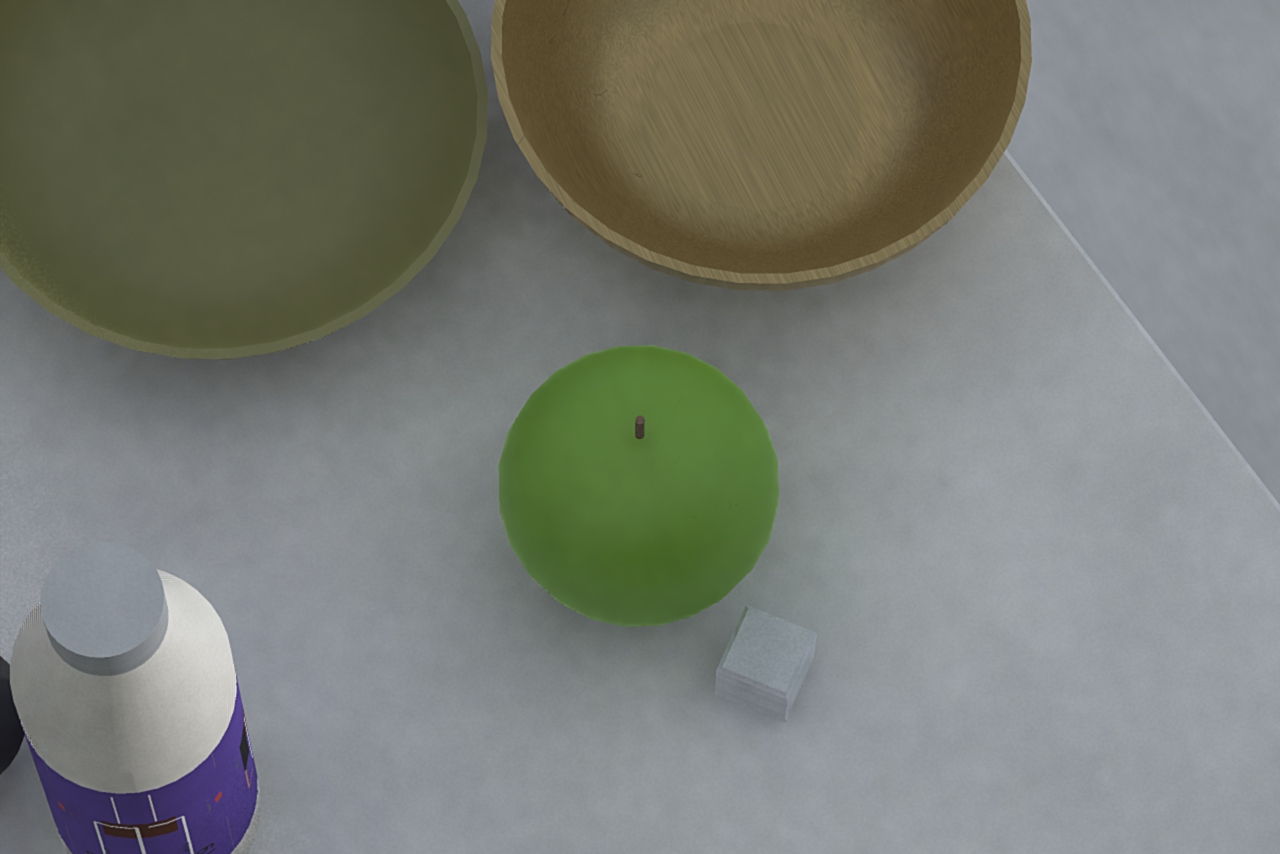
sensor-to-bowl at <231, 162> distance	1.33 meters.
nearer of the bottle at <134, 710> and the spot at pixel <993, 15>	The bottle at <134, 710>.
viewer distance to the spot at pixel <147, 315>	1.31 meters.
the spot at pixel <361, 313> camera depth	1.28 meters.
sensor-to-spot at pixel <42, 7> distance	1.33 meters.
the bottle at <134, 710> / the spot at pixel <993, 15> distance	0.35 meters.
